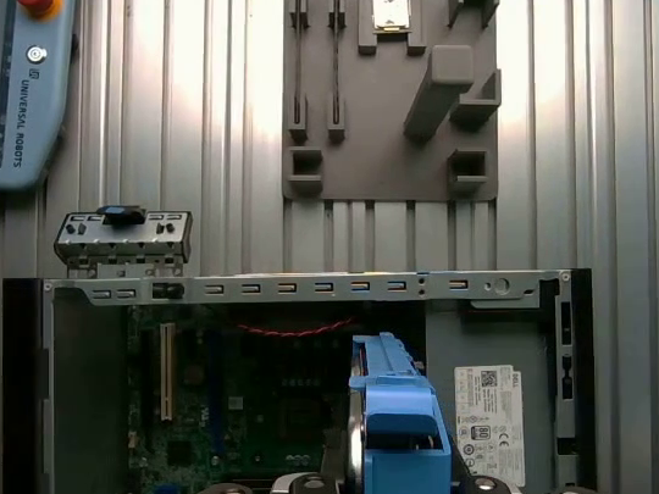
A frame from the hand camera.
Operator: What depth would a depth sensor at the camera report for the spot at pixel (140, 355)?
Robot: I'd estimate 44.4 cm.
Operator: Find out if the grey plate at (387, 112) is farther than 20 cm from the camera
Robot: yep
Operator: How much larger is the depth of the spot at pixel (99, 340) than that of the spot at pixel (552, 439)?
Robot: by 9.6 cm
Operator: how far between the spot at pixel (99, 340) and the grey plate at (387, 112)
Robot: roughly 32.5 cm
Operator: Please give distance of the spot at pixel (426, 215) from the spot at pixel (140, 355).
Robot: I get 29.7 cm.
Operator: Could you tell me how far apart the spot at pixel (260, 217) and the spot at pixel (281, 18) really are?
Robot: It's about 19.9 cm.
